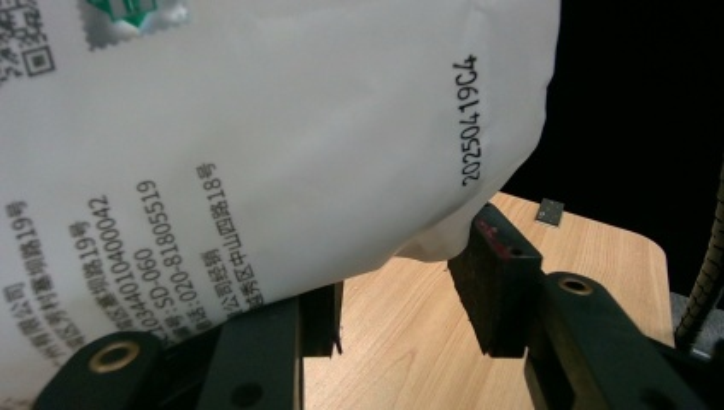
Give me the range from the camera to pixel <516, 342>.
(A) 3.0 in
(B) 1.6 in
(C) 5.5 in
A

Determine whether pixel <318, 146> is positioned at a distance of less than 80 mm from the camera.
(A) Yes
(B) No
A

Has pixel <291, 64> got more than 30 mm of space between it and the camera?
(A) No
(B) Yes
B

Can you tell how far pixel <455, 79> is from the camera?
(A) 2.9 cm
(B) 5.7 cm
B

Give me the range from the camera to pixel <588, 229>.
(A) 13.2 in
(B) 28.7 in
A

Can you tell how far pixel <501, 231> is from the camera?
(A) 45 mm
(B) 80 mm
B

